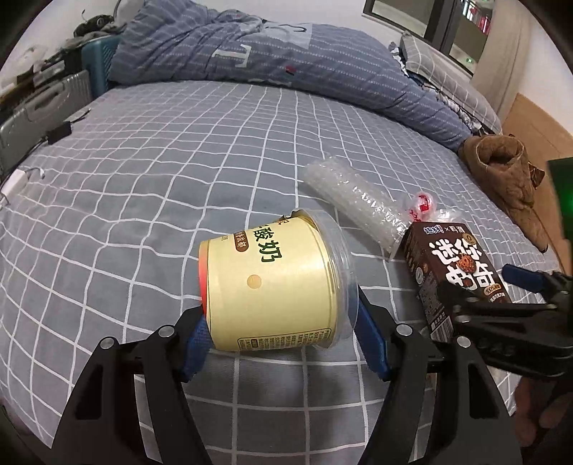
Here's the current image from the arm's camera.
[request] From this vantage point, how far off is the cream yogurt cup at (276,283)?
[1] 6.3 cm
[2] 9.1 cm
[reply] 2
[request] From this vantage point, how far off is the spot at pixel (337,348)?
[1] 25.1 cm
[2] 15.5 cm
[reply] 2
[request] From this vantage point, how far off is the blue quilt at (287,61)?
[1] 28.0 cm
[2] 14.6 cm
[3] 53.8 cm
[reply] 3
